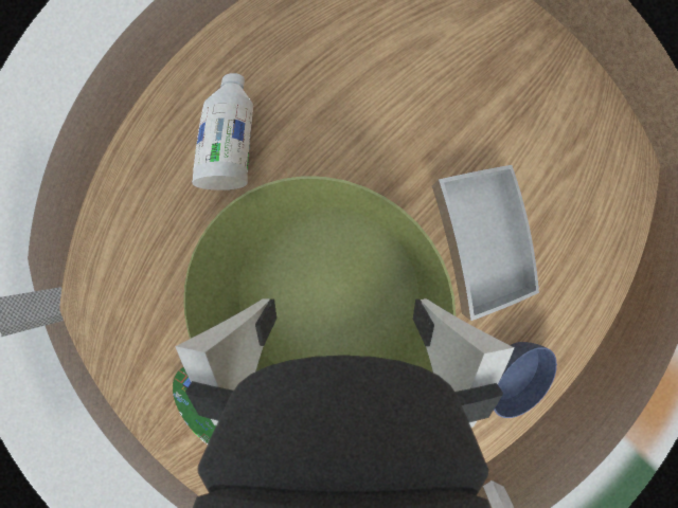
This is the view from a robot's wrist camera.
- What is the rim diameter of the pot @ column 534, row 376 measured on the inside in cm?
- ~9.9 cm
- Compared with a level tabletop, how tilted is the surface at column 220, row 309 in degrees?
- ~85°
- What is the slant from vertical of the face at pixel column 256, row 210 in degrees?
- ~3°
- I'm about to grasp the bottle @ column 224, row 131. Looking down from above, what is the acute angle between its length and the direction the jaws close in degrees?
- ~89°
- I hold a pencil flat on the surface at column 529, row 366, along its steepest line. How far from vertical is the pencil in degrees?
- ~90°
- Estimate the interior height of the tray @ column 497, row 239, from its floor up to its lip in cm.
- ~2.3 cm
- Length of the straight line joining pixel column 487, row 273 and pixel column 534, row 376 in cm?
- ~18.3 cm
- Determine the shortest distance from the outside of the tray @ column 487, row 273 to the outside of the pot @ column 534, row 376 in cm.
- ~6.0 cm
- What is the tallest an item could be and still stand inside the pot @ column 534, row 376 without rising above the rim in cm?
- ~3.4 cm
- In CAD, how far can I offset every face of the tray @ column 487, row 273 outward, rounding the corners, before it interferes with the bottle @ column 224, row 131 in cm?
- ~19.9 cm
